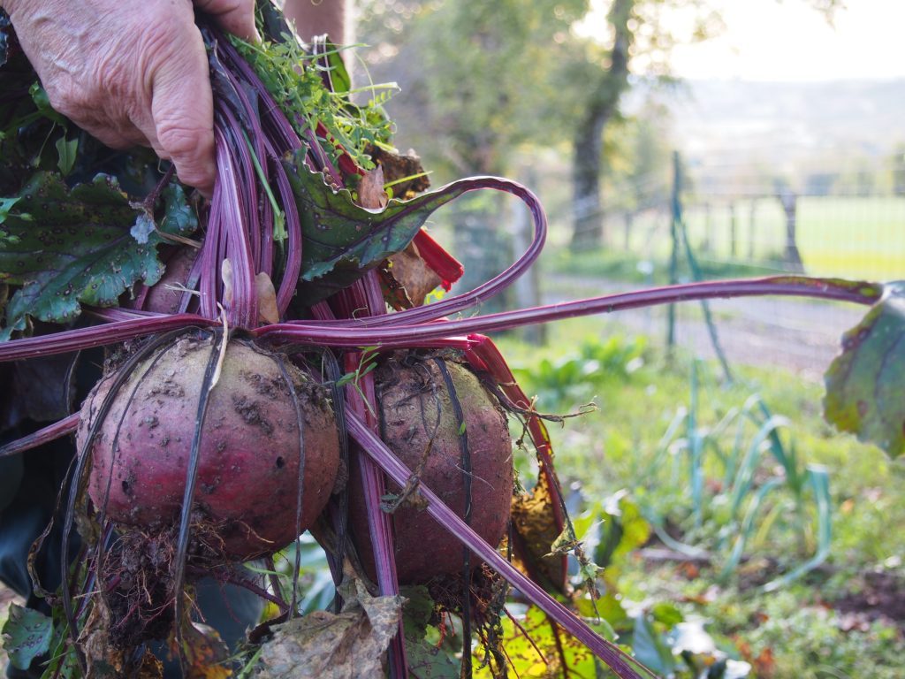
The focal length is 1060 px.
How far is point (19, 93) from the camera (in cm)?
58.2
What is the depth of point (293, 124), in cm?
55.0
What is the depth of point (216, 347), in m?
0.49
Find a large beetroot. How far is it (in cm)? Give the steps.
Pixel: (226, 446)
Edge pixels: (79, 430), (338, 462)
Size in pixels = √((338 - 79)² + (462 - 430)²) = 261 px
True size ≈ 12.0 cm
Depth = focal length × true size / size in pixels = 1060 × 12.0 / 261 = 48.7 cm
